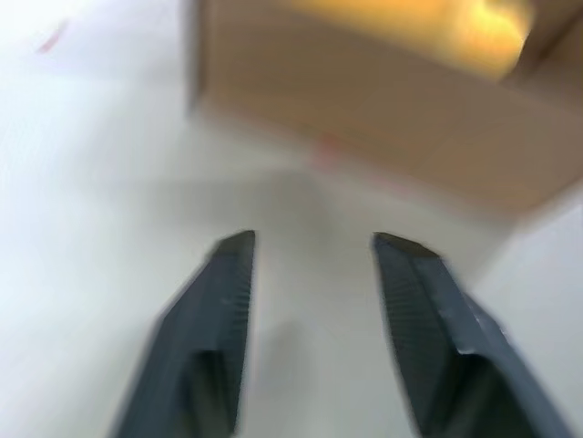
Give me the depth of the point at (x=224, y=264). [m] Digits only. 0.074
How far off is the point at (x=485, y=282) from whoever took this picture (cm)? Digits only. 13.6
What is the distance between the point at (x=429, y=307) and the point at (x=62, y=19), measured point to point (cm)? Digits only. 23.3
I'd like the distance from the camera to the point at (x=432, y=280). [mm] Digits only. 67
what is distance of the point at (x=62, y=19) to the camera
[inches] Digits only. 7.6
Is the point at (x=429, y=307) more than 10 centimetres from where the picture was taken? no
